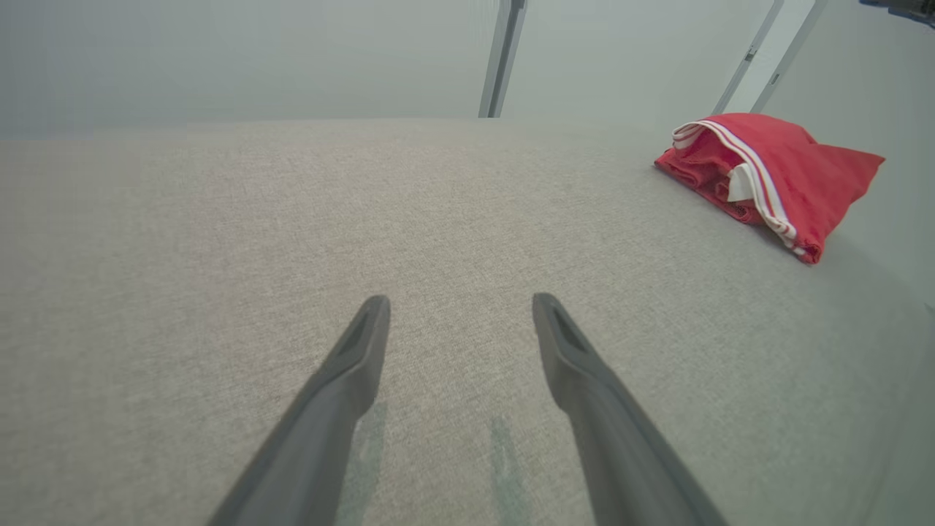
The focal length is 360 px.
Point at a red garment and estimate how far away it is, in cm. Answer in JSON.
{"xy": [768, 176], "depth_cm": 30.8}
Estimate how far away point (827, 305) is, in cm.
26.6
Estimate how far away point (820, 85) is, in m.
0.979
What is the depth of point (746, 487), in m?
0.150
